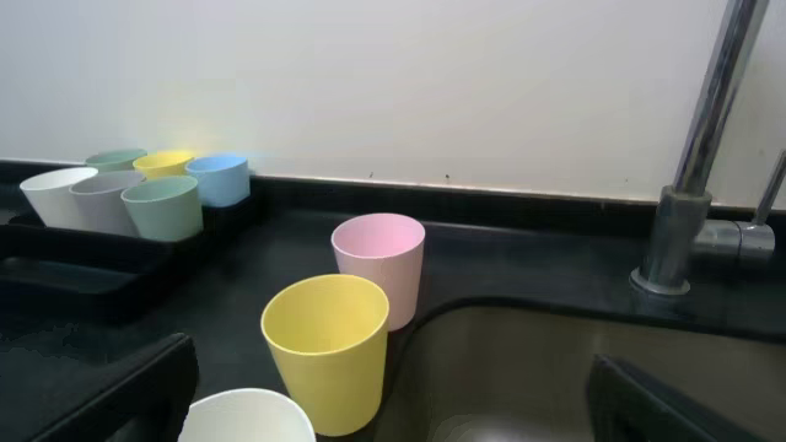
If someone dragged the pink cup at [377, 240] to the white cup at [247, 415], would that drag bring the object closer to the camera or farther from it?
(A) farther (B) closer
(B)
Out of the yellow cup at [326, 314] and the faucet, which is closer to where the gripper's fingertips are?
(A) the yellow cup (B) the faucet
(A)
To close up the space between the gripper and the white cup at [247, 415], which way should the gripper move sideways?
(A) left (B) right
(A)
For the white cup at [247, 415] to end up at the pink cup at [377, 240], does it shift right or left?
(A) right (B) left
(A)
